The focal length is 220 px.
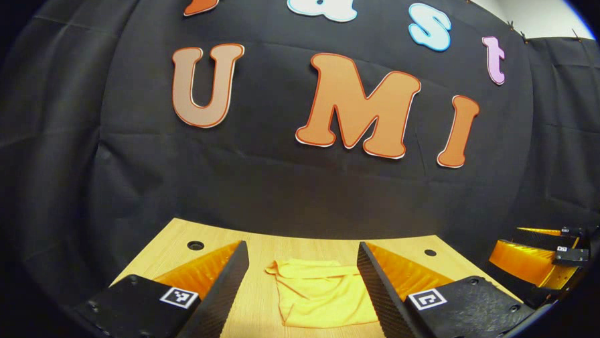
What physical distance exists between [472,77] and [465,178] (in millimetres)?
427

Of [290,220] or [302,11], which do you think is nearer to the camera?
[302,11]

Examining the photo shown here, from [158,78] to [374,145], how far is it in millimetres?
800

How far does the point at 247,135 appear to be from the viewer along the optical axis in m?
0.643

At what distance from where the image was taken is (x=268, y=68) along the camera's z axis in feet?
1.877

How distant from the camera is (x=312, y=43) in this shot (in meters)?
0.534

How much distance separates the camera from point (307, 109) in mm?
601

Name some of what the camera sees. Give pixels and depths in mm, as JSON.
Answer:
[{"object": "yellow shirt", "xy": [318, 291], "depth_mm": 429}]

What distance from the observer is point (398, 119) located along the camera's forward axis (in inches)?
22.55

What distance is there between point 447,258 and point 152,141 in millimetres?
1151

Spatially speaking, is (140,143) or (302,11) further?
(140,143)

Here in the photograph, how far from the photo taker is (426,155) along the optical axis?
2.021 feet

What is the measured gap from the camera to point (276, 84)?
58.4cm

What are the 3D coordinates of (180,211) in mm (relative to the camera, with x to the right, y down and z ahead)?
(-464, 195, 730)

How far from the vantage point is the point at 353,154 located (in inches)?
24.96

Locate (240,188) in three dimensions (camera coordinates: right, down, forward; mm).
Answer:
(-203, 75, 705)

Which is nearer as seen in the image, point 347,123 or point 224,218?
point 347,123

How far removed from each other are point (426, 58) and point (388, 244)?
0.735 m
